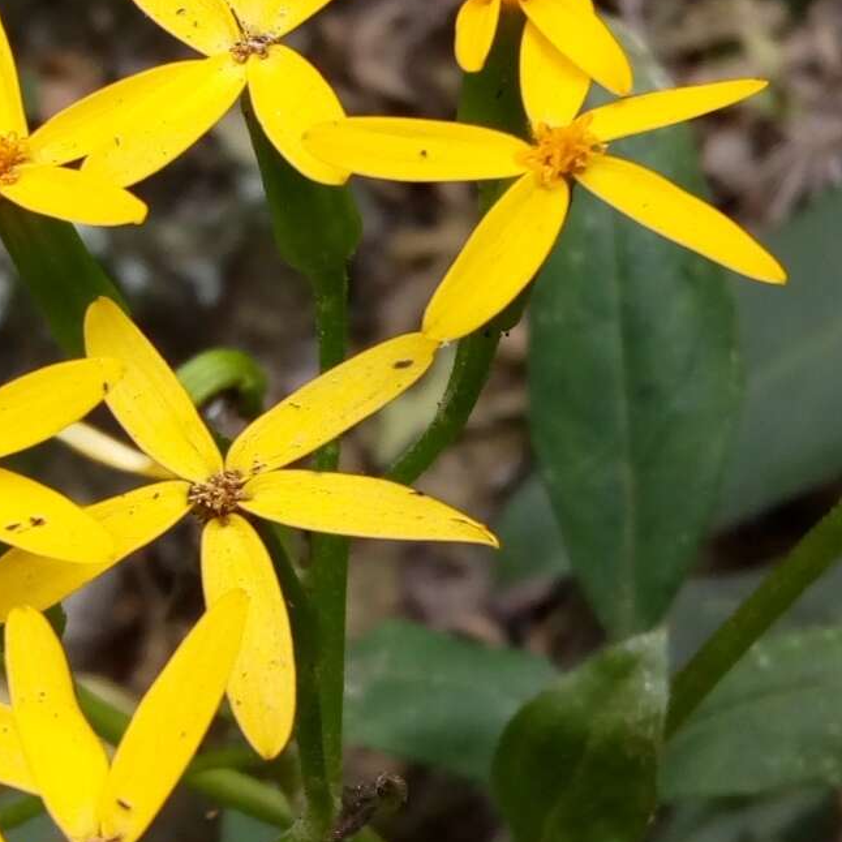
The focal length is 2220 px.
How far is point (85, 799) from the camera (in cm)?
14.8
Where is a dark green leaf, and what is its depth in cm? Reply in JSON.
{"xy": [632, 398], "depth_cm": 22.2}
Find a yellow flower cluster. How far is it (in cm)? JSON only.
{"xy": [168, 465], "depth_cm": 16.0}
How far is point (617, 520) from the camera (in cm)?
22.0
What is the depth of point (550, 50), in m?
0.170
